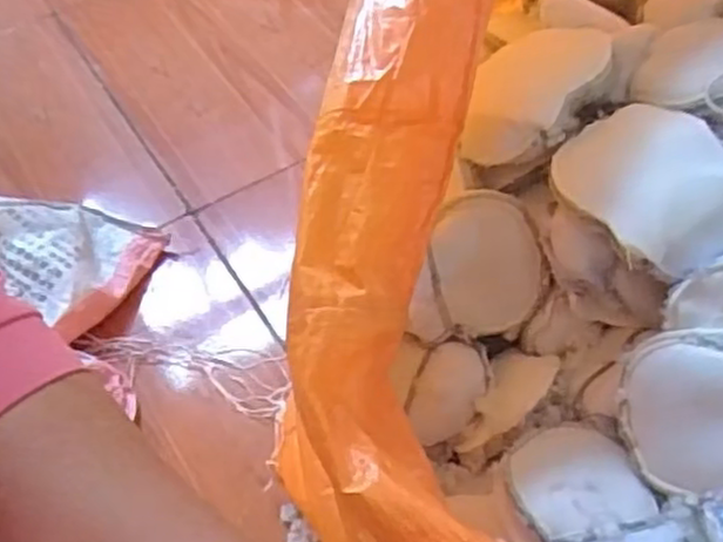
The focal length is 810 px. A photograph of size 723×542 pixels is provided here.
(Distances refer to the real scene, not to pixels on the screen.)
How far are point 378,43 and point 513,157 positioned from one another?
21.5 cm

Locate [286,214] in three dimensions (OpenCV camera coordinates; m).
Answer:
(-0.107, -0.082, 1.173)

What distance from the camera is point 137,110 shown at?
126.3cm

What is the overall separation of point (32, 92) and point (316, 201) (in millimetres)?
866

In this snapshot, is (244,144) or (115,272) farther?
(244,144)

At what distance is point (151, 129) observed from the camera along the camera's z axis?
123.6 cm

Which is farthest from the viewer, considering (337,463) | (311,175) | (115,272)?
(115,272)

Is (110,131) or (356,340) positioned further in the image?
(110,131)

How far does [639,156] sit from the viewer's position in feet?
2.369

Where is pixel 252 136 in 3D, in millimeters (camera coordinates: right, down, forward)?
(-160, -199, 1211)

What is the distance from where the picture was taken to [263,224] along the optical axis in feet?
3.864

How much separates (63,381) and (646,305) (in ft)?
1.915

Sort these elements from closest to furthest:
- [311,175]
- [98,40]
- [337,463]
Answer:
[337,463] → [311,175] → [98,40]

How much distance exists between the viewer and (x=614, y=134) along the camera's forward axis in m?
0.750

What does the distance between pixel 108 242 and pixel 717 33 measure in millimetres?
749

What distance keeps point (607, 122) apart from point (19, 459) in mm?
634

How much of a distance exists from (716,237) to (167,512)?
0.552 metres

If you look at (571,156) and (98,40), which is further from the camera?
(98,40)

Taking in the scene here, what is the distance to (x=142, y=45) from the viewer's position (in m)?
1.345

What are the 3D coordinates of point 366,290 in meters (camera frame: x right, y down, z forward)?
(0.004, 0.015, 0.610)

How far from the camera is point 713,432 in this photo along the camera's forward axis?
643 mm

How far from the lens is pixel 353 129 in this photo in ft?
2.045

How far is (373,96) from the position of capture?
62.6 cm
